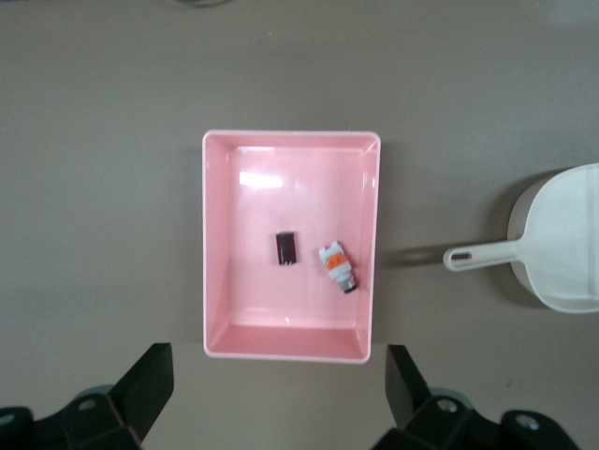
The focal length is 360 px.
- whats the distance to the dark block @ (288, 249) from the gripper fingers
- The distance separating the dark block @ (288, 249) from the fingertips is 42.9cm.
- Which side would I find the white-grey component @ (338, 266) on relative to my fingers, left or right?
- The lateral correction needed for the white-grey component @ (338, 266) is to the right.
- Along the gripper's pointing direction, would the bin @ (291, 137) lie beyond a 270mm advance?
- Yes.
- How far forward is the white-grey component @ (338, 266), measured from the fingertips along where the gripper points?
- The gripper's remaining advance to be level with the white-grey component @ (338, 266) is 41.5cm.
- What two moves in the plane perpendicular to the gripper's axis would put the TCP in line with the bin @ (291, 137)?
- In the end effector's frame, pointing the fingers straight at the bin @ (291, 137) calls for a shift of 0.5cm left and 15.9cm up.
